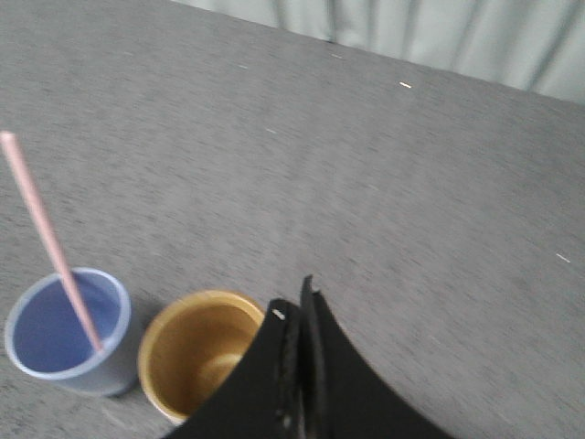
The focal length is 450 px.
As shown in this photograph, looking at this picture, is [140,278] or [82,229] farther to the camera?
[82,229]

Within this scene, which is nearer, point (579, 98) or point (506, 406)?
point (506, 406)

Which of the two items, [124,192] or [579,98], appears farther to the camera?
[579,98]

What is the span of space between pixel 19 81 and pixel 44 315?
0.414m

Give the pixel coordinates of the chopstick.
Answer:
[50, 245]

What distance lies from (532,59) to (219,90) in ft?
1.323

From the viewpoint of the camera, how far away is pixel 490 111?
583mm

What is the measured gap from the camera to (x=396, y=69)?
628 mm

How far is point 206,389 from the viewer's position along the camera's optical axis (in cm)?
34.9

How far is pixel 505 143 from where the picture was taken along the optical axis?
0.551 m

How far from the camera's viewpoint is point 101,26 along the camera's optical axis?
679 millimetres

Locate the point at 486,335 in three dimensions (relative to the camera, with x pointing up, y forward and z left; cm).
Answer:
(-11.5, 41.3, -17.9)

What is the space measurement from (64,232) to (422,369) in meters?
0.376

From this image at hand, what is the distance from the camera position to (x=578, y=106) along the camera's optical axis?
0.590 metres

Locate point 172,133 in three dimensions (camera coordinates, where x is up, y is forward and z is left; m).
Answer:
(0.093, 0.555, 0.144)

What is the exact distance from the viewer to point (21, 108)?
1.891 feet

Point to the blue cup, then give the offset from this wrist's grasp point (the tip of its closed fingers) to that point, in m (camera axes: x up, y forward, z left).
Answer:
(66, 329), offset (-0.061, 0.235, 0.176)

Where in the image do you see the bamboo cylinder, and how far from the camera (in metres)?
(196, 347), 0.326 metres

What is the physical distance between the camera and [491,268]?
45.2 centimetres

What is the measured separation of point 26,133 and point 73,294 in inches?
12.60
